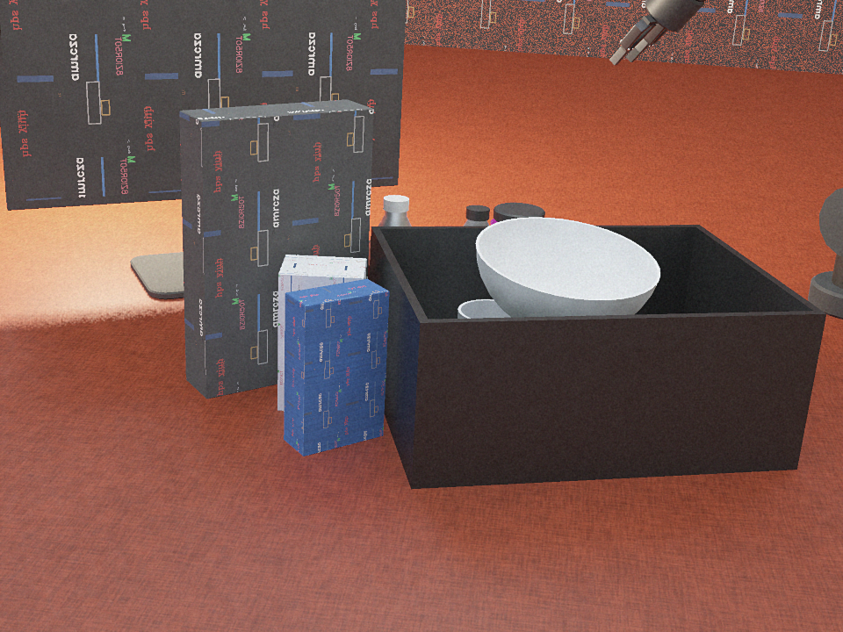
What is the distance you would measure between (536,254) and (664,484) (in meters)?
0.309

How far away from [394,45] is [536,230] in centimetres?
46.9

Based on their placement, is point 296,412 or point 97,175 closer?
point 296,412

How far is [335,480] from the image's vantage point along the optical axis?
1.098m

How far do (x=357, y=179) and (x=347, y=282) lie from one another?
0.540 feet

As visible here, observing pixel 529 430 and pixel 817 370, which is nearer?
pixel 529 430

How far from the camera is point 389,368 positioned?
47.22 inches

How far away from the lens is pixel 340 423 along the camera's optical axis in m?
1.152

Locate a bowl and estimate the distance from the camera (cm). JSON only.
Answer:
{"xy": [564, 269], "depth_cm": 129.7}

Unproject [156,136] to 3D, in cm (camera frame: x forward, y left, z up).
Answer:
(152.8, 35.3, 23.9)

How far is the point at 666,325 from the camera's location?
1078 mm

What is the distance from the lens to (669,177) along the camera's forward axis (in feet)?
7.634

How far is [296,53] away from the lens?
1568 mm

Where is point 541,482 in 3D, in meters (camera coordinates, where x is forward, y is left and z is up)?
(1.115, -0.117, -0.162)

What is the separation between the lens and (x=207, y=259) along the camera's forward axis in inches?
47.07

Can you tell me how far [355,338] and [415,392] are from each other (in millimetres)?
105

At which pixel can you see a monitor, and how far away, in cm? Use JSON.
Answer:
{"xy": [162, 61], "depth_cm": 149.7}

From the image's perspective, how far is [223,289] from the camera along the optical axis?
1.217 metres

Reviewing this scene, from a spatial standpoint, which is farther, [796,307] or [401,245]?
[401,245]
